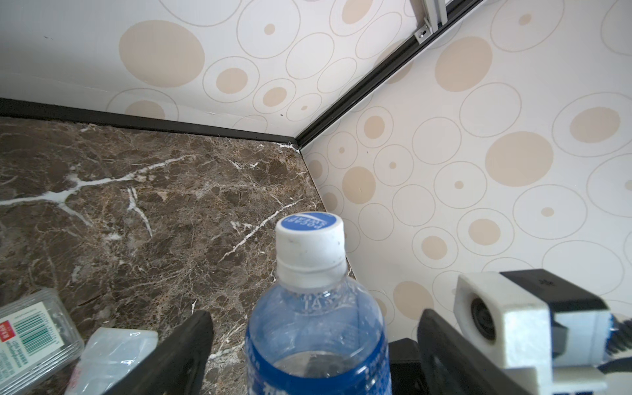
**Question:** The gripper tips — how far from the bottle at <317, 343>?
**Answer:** Close to 0.015 m.

